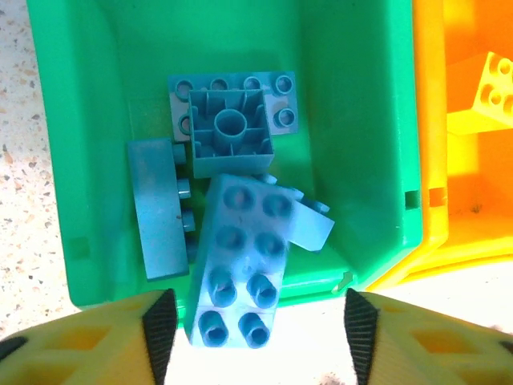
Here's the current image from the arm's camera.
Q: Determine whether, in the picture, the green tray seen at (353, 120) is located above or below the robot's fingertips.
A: Above
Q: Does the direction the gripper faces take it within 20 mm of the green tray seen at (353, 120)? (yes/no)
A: No
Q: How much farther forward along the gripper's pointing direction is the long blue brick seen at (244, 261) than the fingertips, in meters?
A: 0.028
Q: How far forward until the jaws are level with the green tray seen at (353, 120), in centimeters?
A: 7.1
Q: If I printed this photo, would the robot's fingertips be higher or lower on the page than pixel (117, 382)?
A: Higher
